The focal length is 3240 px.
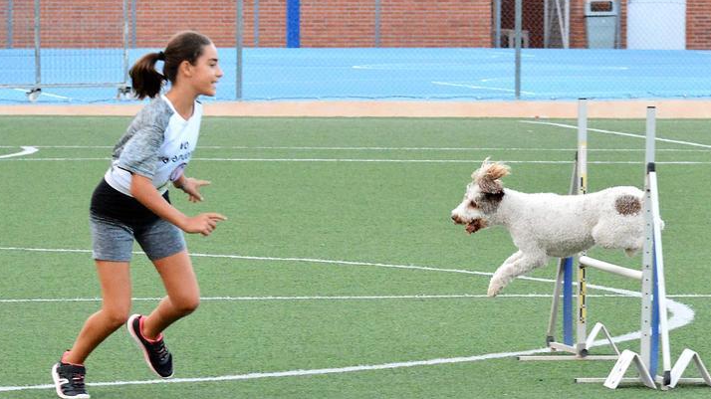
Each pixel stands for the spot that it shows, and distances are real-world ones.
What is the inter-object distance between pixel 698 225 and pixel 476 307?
728 cm

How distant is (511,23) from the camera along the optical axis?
7384 cm

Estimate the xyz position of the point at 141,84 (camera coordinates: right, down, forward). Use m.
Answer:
(-0.87, -0.47, 13.19)

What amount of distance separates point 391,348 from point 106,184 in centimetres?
272

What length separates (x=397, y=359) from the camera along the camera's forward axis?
15294 mm

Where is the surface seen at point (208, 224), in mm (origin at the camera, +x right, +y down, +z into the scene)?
(-572, 97, 12599)

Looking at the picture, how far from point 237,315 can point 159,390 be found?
12.3 feet

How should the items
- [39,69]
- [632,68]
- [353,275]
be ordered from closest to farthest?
[353,275], [39,69], [632,68]

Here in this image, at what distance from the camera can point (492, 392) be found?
546 inches

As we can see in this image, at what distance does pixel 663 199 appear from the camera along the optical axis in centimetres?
2843

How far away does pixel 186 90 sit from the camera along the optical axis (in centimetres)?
1333

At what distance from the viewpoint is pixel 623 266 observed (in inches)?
830

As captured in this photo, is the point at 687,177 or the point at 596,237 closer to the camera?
the point at 596,237

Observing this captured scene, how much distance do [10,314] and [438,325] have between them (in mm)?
2377

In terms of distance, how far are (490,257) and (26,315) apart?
536cm

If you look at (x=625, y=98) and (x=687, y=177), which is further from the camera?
(x=625, y=98)

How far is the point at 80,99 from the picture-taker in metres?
48.0

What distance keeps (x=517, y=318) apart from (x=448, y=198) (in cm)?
1110

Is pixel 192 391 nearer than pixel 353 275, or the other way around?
pixel 192 391

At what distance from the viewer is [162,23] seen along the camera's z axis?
6681 centimetres

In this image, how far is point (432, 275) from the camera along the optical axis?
20629 millimetres

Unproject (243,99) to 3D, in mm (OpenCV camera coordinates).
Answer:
(-1637, -1455, 47295)

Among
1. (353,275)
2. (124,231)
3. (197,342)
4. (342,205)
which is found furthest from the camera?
(342,205)
